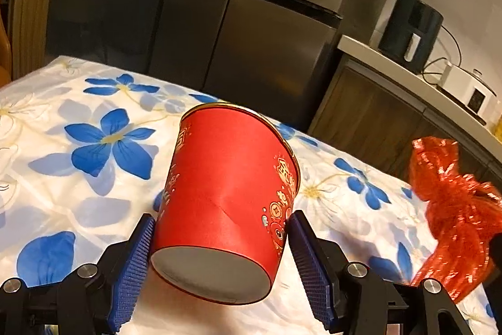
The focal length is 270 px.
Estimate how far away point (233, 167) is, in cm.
11.5
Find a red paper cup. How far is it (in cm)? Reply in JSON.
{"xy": [234, 176], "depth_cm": 11.2}
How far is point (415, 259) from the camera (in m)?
0.233
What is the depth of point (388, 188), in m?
0.381
